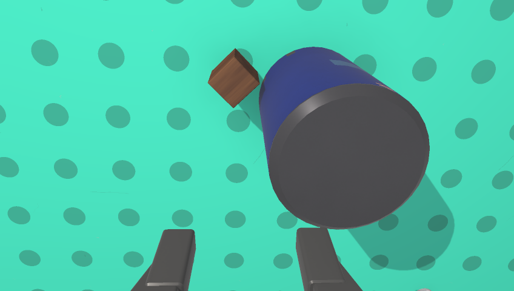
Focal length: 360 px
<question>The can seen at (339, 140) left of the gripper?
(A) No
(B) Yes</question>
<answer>A</answer>
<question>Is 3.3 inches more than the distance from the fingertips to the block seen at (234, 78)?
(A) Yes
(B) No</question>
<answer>B</answer>
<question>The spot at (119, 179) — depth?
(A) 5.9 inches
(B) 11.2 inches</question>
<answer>B</answer>
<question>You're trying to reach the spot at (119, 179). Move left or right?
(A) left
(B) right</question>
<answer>A</answer>
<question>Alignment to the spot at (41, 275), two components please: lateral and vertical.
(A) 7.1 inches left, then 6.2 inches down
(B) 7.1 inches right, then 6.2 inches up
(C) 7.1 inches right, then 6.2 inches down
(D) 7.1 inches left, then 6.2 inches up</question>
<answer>A</answer>
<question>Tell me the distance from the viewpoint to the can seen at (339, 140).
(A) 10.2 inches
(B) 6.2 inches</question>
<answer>B</answer>
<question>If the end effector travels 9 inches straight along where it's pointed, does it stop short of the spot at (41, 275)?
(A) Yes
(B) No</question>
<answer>B</answer>
